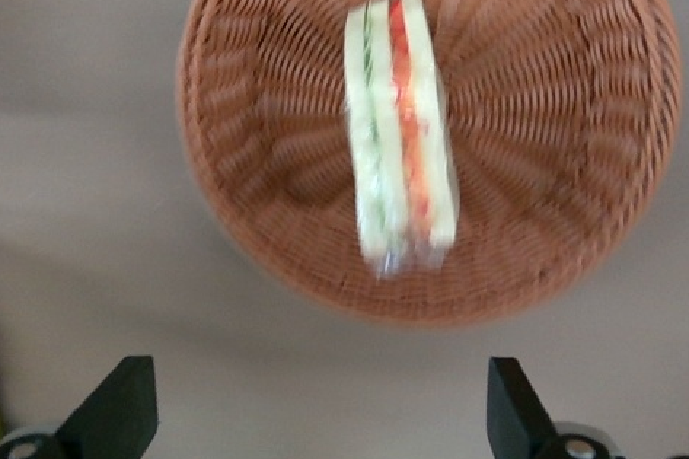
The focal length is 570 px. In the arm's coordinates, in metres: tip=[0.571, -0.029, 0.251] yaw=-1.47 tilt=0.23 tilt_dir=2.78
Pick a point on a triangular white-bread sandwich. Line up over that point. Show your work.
Triangular white-bread sandwich: at (395, 99)
Where the gripper would land: (370, 188)
Gap right in the picture ≈ 0.011 m
Gap up in the picture ≈ 0.040 m
Picture right, in the arm's axes = (cos(yaw), sin(yaw)) = (cos(-1.47), sin(-1.47)) = (0.101, -0.995)
Picture up, in the arm's axes = (-sin(yaw), cos(yaw)) = (0.995, 0.101)
Move = gap right · picture right + gap up · picture up = 0.011 · (0.101, -0.995) + 0.040 · (0.995, 0.101) = (0.041, -0.007) m
New position = tip + move = (0.571, -0.029) + (0.041, -0.007) = (0.612, -0.036) m
Distance to move = √(0.041² + (-0.007)²) = 0.042 m
Lined up before moving (within 0.02 m)? 0.042 ≥ 0.02, so no
